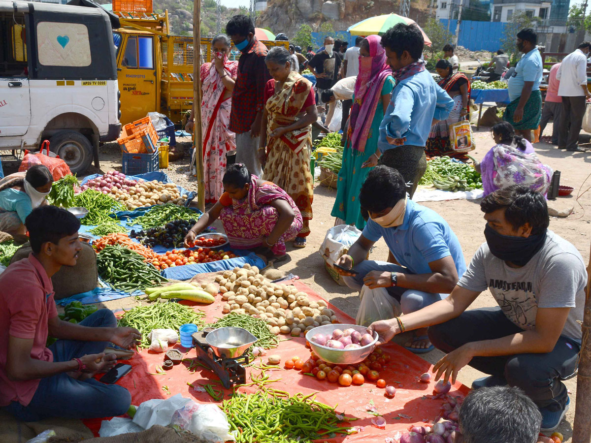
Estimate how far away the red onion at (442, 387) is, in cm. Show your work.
Edge pixels: (434, 386), (451, 386)
Actual size ≈ 9.6 cm
Size in the image = 451 − 434 = 17 px
Focal length ≈ 510 px
Distance from the camera = focal length × actual size / size in the image = 510 × 9.6 / 17 = 288.0 cm
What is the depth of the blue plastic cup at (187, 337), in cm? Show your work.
Edge pixels: (188, 323), (188, 348)
Actual size ≈ 16.7 cm
Size in the image = 348 − 323 = 25 px
Distance from the camera = focal length × actual size / size in the image = 510 × 16.7 / 25 = 340.7 cm
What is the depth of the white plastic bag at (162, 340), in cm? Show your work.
Edge pixels: (147, 338), (178, 338)
Actual size ≈ 21.0 cm
Size in the image = 178 − 147 = 31 px
Distance from the camera = focal length × actual size / size in the image = 510 × 21.0 / 31 = 345.5 cm
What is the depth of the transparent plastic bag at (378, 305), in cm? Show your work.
Edge pixels: (357, 312), (401, 312)
Actual size ≈ 30.0 cm
Size in the image = 401 − 357 = 44 px
Distance from the camera = focal length × actual size / size in the image = 510 × 30.0 / 44 = 347.7 cm
